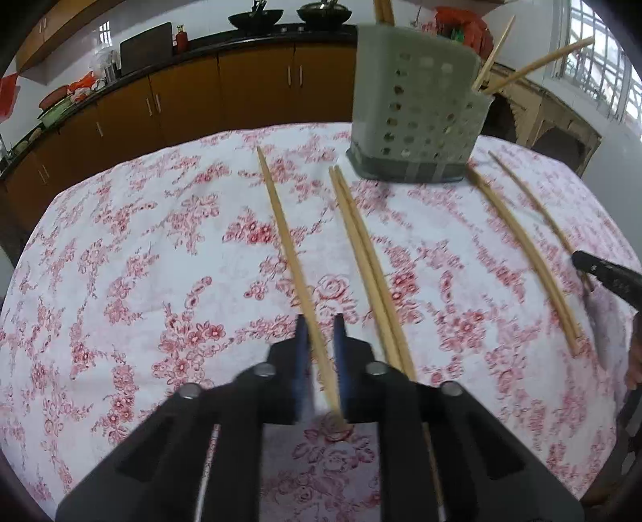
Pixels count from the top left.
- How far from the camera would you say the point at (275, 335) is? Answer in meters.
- 0.129 m
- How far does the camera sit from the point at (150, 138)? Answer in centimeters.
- 102.0 cm
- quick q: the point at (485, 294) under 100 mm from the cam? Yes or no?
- no
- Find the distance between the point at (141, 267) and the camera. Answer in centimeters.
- 15.2 cm
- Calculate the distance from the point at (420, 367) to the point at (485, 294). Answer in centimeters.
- 7.6 cm
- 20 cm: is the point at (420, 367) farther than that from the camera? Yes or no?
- no
